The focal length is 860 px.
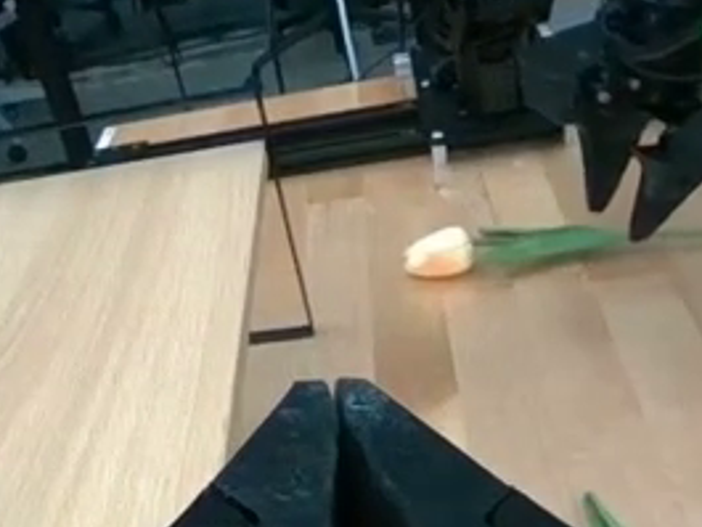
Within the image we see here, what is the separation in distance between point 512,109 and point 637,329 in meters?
0.26

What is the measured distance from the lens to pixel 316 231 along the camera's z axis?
2.230 feet

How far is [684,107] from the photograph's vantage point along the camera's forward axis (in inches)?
20.03

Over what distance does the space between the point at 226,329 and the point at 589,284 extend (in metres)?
0.30

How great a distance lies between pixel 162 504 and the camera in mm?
280

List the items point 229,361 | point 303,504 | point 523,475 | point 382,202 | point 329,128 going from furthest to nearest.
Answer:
point 329,128 > point 382,202 > point 523,475 > point 229,361 > point 303,504

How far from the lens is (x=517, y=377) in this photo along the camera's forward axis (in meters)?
0.52

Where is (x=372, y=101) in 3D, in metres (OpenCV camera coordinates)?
(0.017, -0.154, 0.833)

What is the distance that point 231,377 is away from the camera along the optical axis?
0.33 meters

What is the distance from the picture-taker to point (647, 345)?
525 millimetres

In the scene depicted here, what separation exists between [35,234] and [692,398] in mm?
363

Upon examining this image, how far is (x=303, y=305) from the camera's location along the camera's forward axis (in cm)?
60.2

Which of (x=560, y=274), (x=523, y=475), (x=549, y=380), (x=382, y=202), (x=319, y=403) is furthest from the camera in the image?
(x=382, y=202)

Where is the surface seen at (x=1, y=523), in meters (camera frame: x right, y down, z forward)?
(-0.121, 0.090, 0.281)

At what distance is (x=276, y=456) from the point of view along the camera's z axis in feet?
0.27

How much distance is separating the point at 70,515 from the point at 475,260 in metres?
0.39

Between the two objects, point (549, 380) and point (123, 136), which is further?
point (123, 136)

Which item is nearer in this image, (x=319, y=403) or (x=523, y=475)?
(x=319, y=403)

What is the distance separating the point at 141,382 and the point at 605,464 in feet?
0.82

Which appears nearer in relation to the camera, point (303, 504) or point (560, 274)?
point (303, 504)

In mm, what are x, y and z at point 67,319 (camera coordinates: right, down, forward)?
(-129, 25, 375)

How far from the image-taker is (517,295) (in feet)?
1.90

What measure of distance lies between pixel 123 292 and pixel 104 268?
0.03 m
